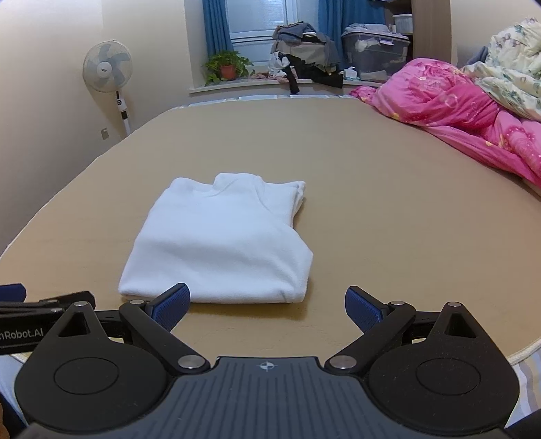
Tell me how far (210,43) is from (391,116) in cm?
207.8

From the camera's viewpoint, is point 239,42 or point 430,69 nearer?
point 430,69

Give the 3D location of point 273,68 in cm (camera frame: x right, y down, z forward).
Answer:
(2.9, -128.1, 191.7)

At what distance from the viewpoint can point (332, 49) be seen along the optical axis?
77.57 inches

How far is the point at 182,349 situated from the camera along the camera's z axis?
62 millimetres

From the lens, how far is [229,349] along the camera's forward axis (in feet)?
0.82

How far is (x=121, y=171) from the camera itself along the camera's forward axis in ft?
2.25

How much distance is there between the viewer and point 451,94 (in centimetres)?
76.1

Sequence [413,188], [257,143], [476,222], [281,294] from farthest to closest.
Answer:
[257,143] → [413,188] → [476,222] → [281,294]

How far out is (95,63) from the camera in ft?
4.48

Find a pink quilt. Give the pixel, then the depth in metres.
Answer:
(469,110), 0.714 metres

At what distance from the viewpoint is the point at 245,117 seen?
3.438ft

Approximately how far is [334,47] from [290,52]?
1.549 ft

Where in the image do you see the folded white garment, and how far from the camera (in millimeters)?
(222, 244), 307 millimeters

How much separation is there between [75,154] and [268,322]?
6.884 ft

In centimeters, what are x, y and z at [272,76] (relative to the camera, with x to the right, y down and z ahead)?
(2.1, -123.1, 196.8)

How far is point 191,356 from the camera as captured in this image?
5.9 centimetres

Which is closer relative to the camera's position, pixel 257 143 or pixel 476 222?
pixel 476 222

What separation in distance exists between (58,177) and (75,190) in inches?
49.98
